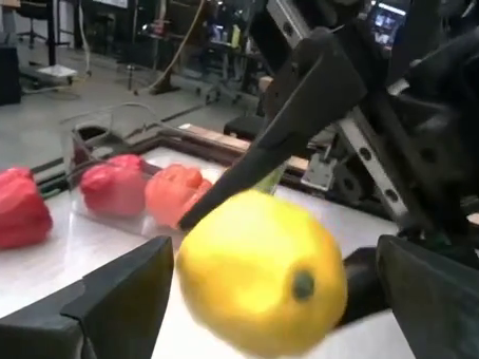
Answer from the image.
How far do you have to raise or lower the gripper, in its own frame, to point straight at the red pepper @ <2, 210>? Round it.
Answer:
Go 7 cm down.
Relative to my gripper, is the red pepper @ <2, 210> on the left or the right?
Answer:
Hmm, left.
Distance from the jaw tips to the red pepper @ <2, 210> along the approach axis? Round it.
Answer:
Around 20 cm to go.
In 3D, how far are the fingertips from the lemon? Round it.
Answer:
1 cm.
